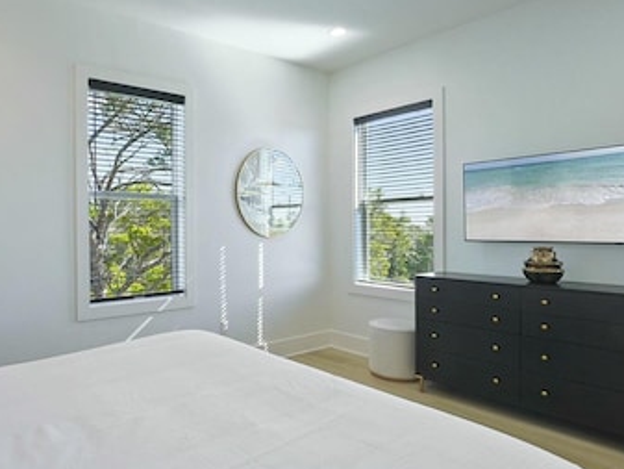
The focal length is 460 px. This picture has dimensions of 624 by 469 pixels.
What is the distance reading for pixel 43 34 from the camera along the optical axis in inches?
108

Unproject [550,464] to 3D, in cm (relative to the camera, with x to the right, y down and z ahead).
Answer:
(56, 57, 132)

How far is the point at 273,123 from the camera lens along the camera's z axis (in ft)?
14.2

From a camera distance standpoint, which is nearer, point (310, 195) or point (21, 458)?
point (21, 458)

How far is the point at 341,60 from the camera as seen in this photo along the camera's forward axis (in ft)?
14.8

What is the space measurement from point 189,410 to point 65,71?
252cm

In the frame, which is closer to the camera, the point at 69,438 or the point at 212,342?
the point at 69,438

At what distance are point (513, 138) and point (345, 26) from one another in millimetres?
1498

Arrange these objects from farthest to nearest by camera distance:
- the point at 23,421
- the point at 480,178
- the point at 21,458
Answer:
the point at 480,178 → the point at 23,421 → the point at 21,458

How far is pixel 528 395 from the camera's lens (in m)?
3.27

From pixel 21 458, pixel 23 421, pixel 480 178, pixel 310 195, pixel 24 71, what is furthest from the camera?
pixel 310 195

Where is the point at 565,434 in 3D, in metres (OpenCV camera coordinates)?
(1.44, 1.19, 3.19)

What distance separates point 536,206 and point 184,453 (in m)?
3.09

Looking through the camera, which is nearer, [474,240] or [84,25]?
[84,25]

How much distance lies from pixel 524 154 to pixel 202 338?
2.69 m

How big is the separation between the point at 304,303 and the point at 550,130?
8.00 ft

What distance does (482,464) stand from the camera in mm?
1275

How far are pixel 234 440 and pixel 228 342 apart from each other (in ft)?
3.19

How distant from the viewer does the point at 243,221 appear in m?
4.05

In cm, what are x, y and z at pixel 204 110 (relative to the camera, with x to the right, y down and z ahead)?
(-92, -103, 372)

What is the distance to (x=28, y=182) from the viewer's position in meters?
2.68

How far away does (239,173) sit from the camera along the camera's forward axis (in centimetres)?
400

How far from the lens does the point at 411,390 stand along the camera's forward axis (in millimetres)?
3828
